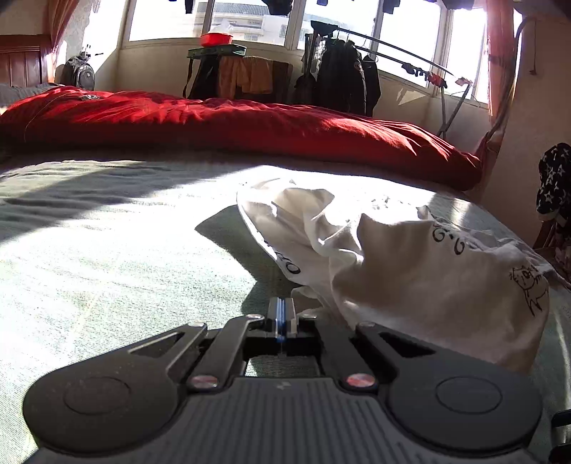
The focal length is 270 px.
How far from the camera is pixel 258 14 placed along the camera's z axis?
5.707 ft

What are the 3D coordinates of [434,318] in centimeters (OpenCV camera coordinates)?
(11.1, 5.7, 16.7)

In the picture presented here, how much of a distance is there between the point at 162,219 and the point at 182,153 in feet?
1.093

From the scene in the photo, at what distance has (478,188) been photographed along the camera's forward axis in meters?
1.680

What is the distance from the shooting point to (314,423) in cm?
4.6

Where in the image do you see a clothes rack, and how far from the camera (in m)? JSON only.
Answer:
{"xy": [342, 78], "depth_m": 1.380}

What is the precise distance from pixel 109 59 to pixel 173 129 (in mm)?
2028

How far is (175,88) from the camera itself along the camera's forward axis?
75.89 inches

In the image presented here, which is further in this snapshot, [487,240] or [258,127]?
[258,127]

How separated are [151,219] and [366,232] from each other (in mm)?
261

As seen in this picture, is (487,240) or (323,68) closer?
(487,240)

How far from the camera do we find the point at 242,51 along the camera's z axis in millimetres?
1403

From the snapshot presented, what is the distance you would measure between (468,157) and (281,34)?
2020 millimetres

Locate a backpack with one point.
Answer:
(79, 72)

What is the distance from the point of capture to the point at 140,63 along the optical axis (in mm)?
1753

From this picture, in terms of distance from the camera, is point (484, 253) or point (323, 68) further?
point (323, 68)

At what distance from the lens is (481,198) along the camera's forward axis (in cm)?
161.1

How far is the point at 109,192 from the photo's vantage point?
36.4cm

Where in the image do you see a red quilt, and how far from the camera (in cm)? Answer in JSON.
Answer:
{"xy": [221, 121], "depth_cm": 61.1}

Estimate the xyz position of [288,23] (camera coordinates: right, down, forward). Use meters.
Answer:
(0.055, -1.972, 1.826)
